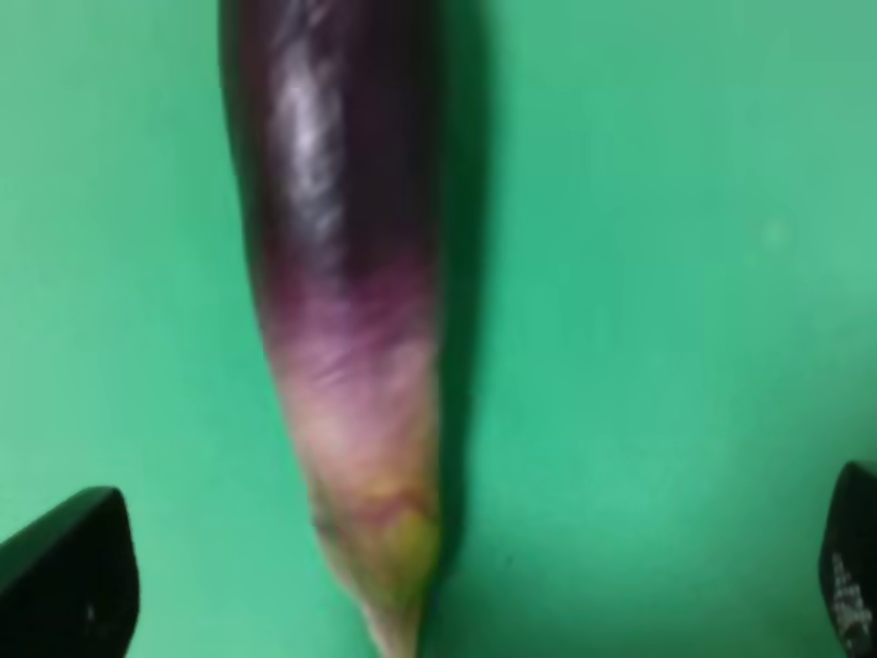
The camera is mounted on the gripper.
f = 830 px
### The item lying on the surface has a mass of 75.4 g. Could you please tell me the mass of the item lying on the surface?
Its mass is 75.4 g.

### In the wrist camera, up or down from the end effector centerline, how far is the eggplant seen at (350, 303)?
2.1 cm up

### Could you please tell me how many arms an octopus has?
An octopus has eight arms.

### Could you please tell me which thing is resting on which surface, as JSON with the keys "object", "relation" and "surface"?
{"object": "long dark purple eggplant-like item", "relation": "on", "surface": "plain green surface"}

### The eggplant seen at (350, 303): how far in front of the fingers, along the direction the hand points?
about 4.2 cm

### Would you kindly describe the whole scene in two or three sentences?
A long, glossy, dark purple item that looks like an eggplant lies on a plain green surface, fading through pink to a pale, yellowish tip. Dark gripper fingers show at the lower left and lower right edges. The picture is rather blurry.

